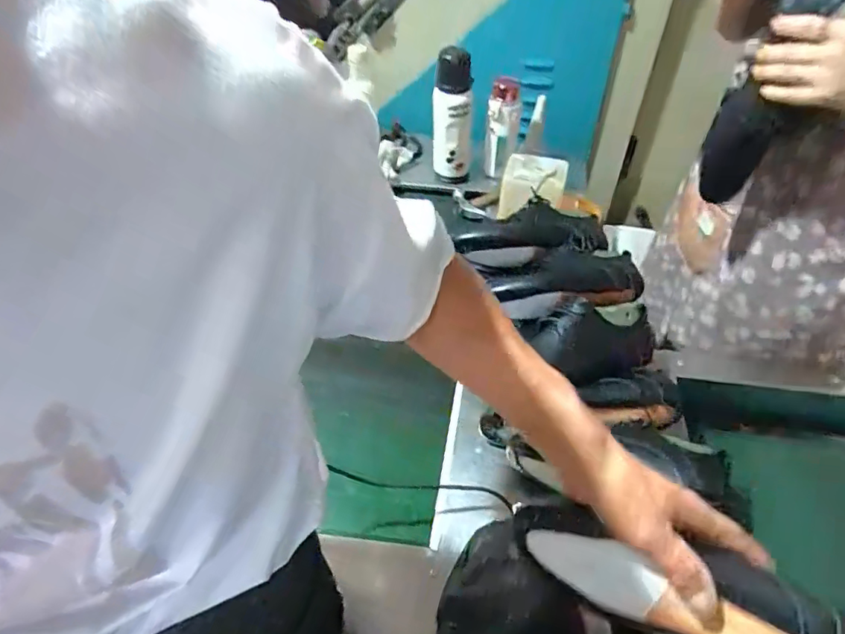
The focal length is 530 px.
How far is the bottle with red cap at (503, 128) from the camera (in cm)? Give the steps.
Edge pixels: (507, 76), (498, 180)
True size ≈ 21.4 cm
Size in pixels = √((507 − 498)² + (180 − 76)²) = 104 px
Distance from the camera = focal length × true size / size in pixels = 530 × 21.4 / 104 = 109.1 cm
